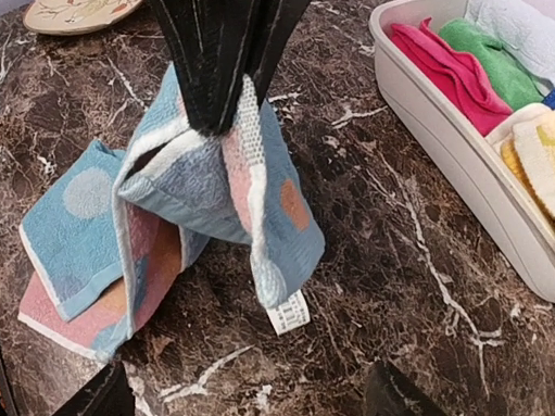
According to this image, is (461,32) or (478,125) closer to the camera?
(478,125)

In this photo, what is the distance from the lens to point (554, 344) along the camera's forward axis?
9.86 inches

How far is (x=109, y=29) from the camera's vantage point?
404 millimetres

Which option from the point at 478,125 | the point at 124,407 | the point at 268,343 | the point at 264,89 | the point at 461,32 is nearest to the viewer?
the point at 124,407

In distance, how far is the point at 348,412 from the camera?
224mm

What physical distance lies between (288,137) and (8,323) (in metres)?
0.287

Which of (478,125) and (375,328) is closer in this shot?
(375,328)

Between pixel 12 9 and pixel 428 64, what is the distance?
672 mm

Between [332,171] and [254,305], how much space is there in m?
0.134

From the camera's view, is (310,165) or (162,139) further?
(310,165)

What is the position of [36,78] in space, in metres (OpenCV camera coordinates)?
(-0.283, -0.152, 0.356)

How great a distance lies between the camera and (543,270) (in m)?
0.235

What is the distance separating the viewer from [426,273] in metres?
0.278

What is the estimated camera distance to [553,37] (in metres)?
0.279

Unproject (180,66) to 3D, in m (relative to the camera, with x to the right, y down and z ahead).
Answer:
(-0.031, -0.046, 0.113)

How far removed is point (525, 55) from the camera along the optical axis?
12.16 inches

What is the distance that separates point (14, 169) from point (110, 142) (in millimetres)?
103

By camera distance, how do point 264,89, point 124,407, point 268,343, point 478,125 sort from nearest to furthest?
point 124,407
point 264,89
point 268,343
point 478,125

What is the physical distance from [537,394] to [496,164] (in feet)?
0.628

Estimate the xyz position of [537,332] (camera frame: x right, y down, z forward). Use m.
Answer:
(0.224, 0.108, 0.256)

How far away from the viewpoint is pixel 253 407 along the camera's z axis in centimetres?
22.2

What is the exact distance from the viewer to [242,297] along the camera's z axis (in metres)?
0.259

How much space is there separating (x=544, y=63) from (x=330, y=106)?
0.230 meters
